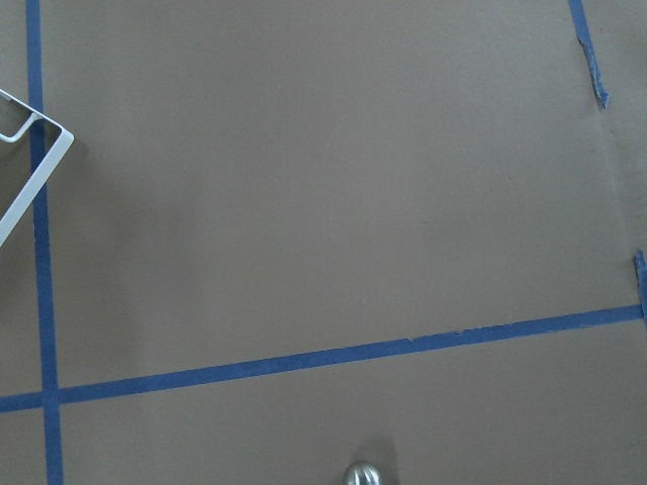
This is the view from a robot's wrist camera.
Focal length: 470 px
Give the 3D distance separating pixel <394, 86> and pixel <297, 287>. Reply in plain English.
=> Taking depth into account, pixel <394, 86> and pixel <297, 287> are 16.0 centimeters apart.
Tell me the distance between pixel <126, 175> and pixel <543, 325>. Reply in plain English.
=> The direct distance between pixel <126, 175> and pixel <543, 325> works out to 30.0 centimeters.
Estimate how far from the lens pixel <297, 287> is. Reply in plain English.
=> The distance between the camera and pixel <297, 287> comes out to 31.5 centimeters.
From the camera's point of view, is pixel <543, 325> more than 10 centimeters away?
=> yes
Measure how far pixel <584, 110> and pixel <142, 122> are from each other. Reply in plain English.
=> Measured point to point, pixel <584, 110> and pixel <142, 122> are 31.7 centimeters apart.
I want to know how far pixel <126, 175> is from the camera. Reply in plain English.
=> Relative to the camera, pixel <126, 175> sits at a depth of 32.2 centimeters.
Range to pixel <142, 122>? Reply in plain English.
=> The estimated depth of pixel <142, 122> from the camera is 32.8 centimeters.
